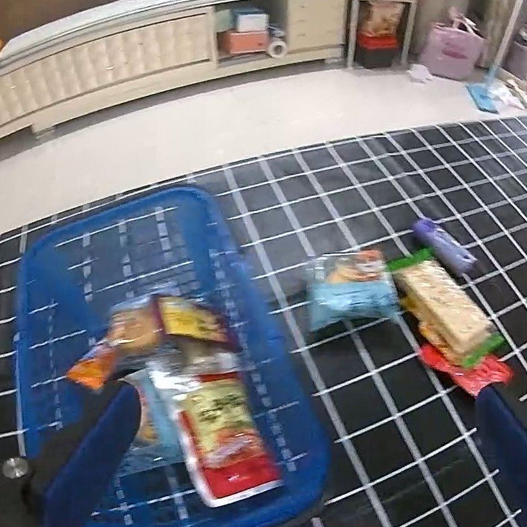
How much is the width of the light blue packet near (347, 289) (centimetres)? I'd estimate 8.4 cm.
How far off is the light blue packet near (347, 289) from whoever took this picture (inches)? It's 14.4 in away.
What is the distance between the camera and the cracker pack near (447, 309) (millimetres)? Roughly 373 mm from the viewpoint.
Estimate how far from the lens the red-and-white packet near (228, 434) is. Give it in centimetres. Approximately 27.6 cm.
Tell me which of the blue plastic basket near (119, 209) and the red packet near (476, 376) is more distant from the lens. The red packet, by depth.
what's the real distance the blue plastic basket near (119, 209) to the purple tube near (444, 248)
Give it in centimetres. Just about 33.2 cm.
